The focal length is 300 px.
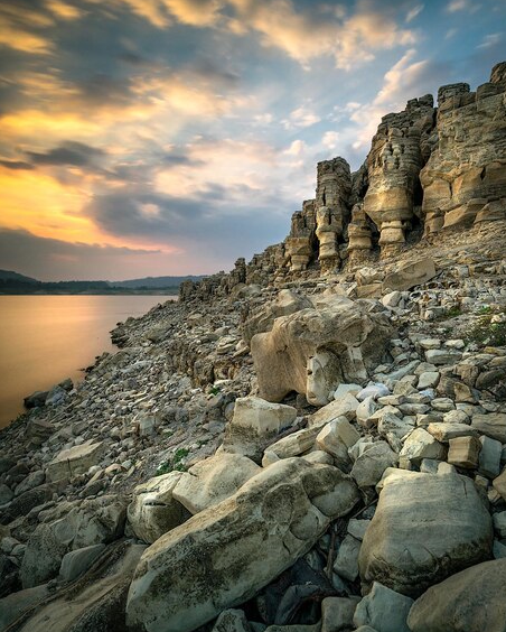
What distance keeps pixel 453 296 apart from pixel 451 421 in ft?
19.1

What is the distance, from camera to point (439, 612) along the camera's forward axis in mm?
2222

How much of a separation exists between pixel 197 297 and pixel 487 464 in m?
41.7

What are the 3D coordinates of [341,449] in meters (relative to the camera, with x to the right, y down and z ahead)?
(1.21, 1.83, 4.20)

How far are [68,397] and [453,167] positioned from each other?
2685 centimetres

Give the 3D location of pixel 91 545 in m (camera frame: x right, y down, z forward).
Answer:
(-2.54, 3.59, 4.69)

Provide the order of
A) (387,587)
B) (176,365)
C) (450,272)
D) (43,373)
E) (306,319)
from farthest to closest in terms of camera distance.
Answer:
(43,373) > (176,365) > (450,272) > (306,319) > (387,587)

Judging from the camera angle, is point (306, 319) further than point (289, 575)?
Yes

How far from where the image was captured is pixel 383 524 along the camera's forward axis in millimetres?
2965

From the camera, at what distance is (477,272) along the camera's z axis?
1065 cm

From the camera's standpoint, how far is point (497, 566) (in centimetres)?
241

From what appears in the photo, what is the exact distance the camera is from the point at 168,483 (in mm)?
4725

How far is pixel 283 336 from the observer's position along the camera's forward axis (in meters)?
7.42

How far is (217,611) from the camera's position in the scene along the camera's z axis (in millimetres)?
2918

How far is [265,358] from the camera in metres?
7.84

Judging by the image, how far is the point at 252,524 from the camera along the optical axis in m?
3.19

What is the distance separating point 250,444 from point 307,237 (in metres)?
27.3

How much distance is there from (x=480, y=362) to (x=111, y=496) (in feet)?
22.6

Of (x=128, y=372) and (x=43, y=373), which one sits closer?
(x=128, y=372)

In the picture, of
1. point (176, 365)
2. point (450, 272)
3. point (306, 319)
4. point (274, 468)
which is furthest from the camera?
point (176, 365)

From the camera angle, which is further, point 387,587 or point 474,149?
point 474,149

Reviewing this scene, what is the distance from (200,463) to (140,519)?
3.65 ft

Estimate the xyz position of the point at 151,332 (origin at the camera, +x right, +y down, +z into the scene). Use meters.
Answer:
(-9.46, 1.50, 27.66)
